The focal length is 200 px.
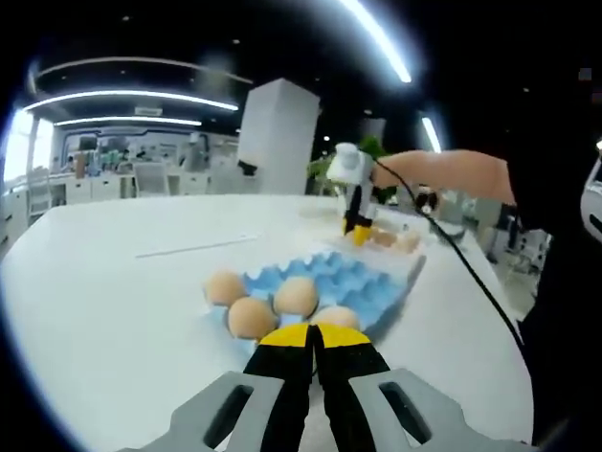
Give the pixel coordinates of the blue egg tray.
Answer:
(353, 280)

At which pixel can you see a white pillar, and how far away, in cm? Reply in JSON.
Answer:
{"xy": [277, 134], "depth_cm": 302.0}

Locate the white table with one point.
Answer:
[109,311]

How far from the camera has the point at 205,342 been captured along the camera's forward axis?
15.3 centimetres

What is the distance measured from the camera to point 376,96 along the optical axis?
3048 mm

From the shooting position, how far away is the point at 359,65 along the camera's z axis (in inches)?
91.39

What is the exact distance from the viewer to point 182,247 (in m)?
0.338

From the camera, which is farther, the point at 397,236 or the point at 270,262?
the point at 397,236

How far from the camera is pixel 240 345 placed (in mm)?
131

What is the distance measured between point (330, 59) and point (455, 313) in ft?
11.401

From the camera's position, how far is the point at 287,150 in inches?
125.92

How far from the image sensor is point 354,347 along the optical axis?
7.3 cm

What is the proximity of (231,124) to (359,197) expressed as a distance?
4765 millimetres

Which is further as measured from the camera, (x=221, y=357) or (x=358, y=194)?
(x=358, y=194)

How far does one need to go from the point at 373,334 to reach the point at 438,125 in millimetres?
4413

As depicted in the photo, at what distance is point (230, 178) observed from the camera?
7.006 ft

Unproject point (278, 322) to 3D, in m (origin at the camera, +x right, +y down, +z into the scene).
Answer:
(-0.021, 0.084, 0.163)

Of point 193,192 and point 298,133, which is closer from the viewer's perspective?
point 193,192

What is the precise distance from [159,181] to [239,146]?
7.013 ft

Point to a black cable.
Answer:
(469, 266)

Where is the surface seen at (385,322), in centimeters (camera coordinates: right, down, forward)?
(10.5, 12.1, 22.0)
